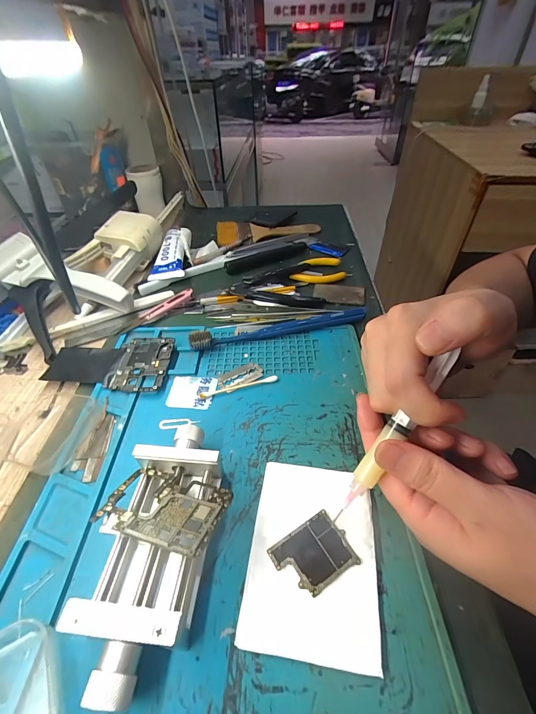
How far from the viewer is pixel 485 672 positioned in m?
0.156

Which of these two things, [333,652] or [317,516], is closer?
[333,652]

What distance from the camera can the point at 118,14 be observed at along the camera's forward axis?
13.72 inches

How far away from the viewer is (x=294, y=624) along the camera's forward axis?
168mm

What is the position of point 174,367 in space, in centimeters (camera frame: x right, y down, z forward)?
(-8.8, 1.0, 30.3)

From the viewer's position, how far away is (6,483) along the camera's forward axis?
0.236 metres

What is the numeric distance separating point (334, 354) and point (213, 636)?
0.228m

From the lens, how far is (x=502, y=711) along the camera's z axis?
147 mm

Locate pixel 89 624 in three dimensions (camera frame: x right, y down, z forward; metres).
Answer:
(-0.082, 0.124, 0.149)

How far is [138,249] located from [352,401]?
1.078ft

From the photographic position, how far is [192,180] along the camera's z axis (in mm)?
549

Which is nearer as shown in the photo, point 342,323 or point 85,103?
point 342,323

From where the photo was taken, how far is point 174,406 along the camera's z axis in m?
0.276

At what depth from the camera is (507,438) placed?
0.455m

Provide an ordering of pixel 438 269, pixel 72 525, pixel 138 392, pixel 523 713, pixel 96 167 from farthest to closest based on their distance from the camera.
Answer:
pixel 438 269, pixel 96 167, pixel 138 392, pixel 72 525, pixel 523 713

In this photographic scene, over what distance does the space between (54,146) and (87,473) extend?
464 millimetres

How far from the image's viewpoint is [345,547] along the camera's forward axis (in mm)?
191

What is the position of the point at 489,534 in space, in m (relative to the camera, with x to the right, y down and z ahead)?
(0.103, 0.083, 0.150)

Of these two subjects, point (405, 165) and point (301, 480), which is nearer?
point (301, 480)

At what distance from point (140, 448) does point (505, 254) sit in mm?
416

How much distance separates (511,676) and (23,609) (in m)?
0.253

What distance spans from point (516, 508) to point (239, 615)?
148mm

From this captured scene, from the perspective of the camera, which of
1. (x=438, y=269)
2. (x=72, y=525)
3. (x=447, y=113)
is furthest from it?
(x=447, y=113)
